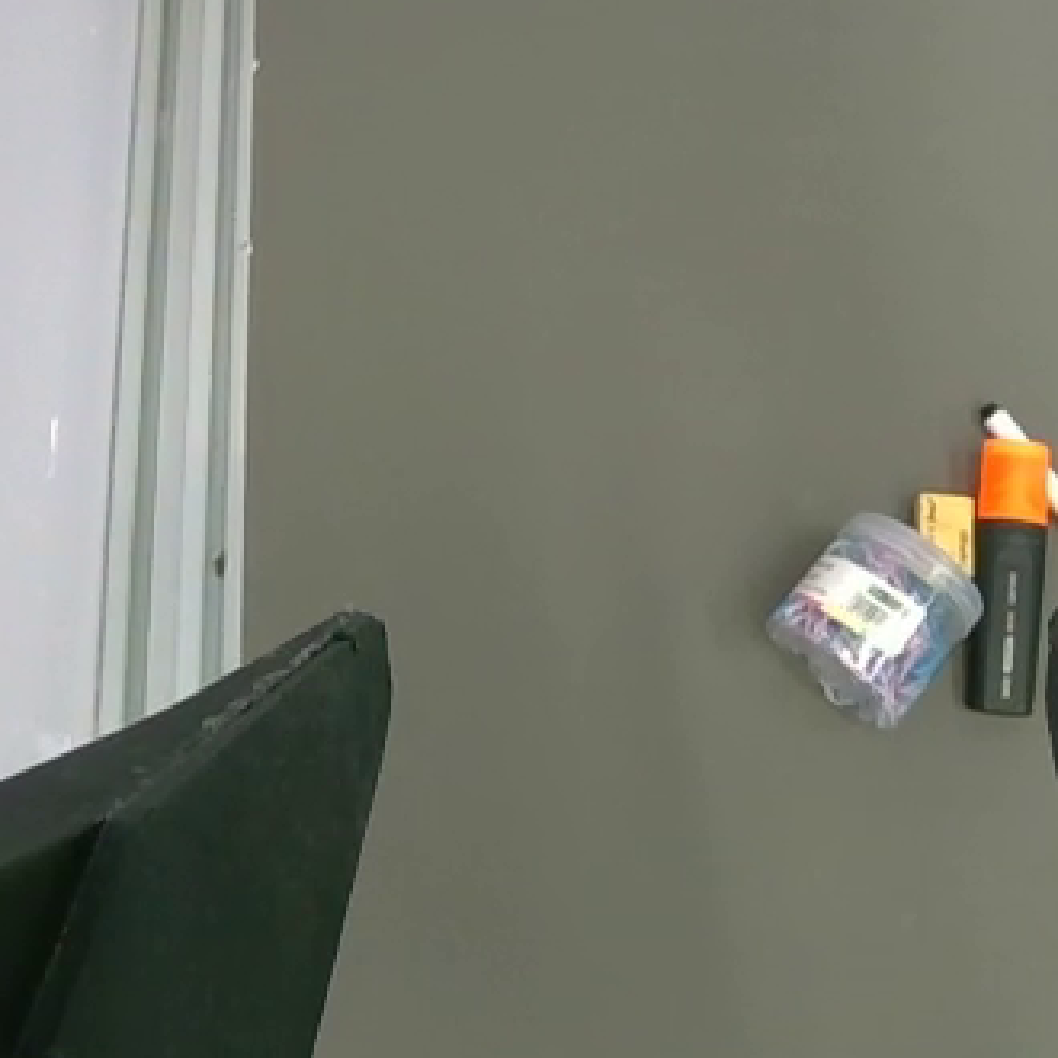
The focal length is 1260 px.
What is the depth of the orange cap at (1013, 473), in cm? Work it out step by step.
Real size ≈ 3.2 cm
Edges: (1011, 519), (1016, 439)
Apparent size = √((1016 − 1011)² + (519 − 439)²) = 80 px
Distance from the camera = focal length × real size ÷ apparent size = 1260 × 3.2 ÷ 80 = 50.4 cm
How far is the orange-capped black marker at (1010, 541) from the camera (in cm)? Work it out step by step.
Real size ≈ 10.5 cm
Edges: (1000, 713), (1017, 441)
Apparent size = √((1017 − 1000)² + (713 − 441)²) = 273 px
Distance from the camera = focal length × real size ÷ apparent size = 1260 × 10.5 ÷ 273 = 48.5 cm
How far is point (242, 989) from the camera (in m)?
0.106
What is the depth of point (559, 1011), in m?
0.430
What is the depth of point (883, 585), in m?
0.433
